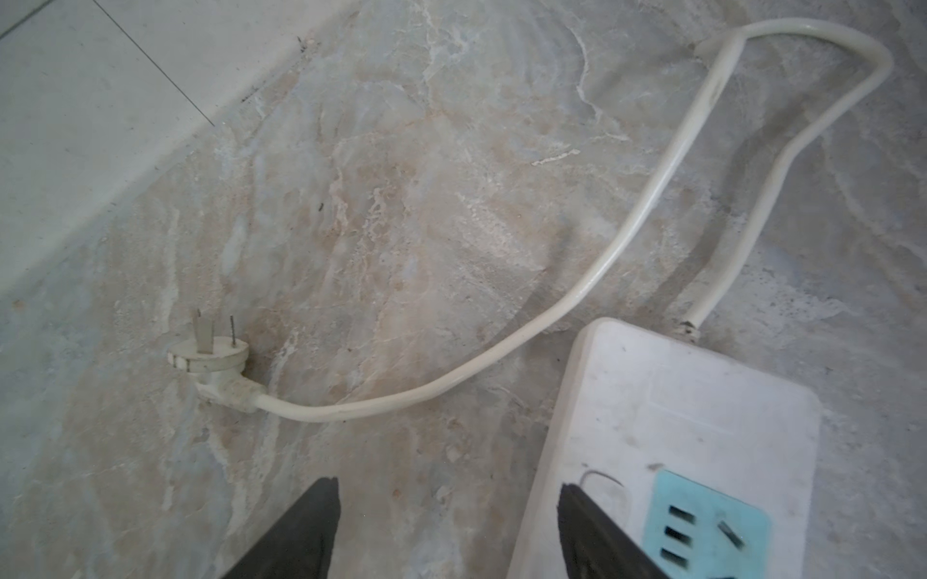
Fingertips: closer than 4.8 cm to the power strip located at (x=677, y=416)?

Nope

